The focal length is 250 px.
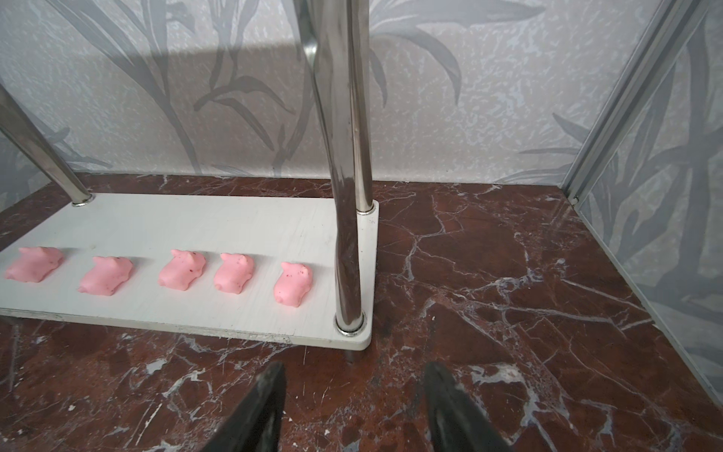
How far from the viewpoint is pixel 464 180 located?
0.528 m

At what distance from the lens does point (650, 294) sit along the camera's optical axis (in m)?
0.354

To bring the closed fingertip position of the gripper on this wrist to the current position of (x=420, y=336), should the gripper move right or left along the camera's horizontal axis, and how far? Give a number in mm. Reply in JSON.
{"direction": "right", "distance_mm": 80}

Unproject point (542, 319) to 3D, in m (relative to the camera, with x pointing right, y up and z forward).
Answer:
(0.224, -0.101, 0.299)

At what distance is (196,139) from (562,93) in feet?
2.322

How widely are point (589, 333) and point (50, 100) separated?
40.90 inches

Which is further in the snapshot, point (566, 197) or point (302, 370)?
point (566, 197)

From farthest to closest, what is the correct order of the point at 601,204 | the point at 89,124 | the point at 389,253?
the point at 89,124
the point at 601,204
the point at 389,253

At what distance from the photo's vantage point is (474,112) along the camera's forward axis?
449 millimetres

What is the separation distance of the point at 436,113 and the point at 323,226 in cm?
29.6

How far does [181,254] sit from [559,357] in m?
0.419

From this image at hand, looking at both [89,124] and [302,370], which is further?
[89,124]

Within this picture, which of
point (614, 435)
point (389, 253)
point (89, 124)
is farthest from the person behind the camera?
point (89, 124)

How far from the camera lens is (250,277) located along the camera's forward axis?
280 mm

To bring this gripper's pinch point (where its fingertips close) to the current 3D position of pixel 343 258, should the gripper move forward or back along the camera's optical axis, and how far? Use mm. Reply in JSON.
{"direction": "forward", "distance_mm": 73}

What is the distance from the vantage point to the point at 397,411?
0.245m

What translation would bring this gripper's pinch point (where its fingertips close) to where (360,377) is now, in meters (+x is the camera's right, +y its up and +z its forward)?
(0.010, -0.097, 0.173)

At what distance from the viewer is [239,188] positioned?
1.749 ft

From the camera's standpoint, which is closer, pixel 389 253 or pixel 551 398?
pixel 551 398

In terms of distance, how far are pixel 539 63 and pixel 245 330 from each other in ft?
1.743

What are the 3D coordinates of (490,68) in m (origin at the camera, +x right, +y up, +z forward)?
(0.221, 0.238, 0.406)

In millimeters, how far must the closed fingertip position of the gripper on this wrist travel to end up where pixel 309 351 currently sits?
216

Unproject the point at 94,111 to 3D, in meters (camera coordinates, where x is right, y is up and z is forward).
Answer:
(-0.568, 0.241, 0.559)

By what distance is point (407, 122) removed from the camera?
477 millimetres

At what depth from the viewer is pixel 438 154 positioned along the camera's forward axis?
506 millimetres

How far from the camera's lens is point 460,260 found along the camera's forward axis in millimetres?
366

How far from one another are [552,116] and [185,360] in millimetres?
638
